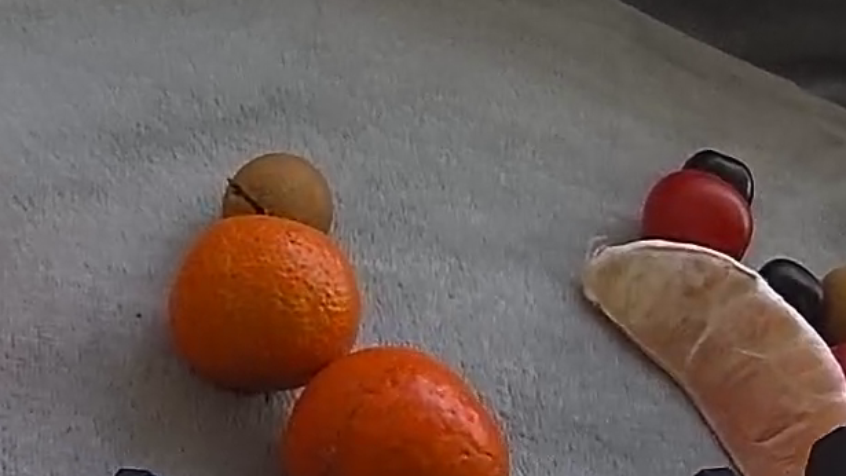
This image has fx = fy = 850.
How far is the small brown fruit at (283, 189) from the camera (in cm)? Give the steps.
Actual span ≈ 2.4 cm
Opposite edges: (228, 180), (335, 198)
Span in the image = √((335 − 228)² + (198 − 180)²) = 109 px
Depth = focal length × actual span / span in the image = 850 × 2.4 / 109 = 18.7 cm
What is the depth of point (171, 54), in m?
0.22
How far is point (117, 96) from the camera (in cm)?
20.4
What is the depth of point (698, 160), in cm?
25.9
